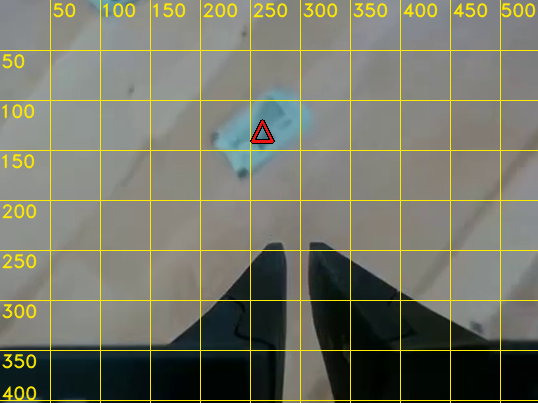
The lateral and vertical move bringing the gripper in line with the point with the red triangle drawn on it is 6 millimeters to the left and 2 millimeters up.
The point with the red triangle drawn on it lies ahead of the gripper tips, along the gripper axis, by 154 millimeters.
